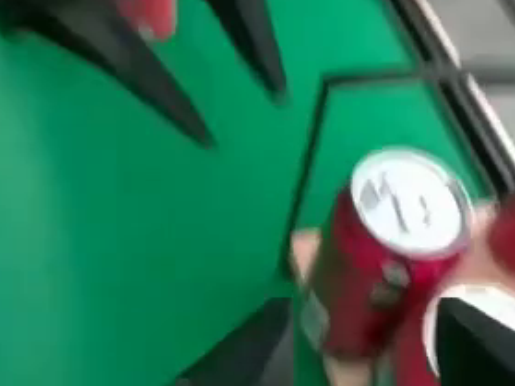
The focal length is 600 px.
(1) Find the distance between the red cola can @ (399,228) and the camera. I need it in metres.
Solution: 0.257
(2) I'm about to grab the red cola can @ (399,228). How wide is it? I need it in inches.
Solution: 2.1
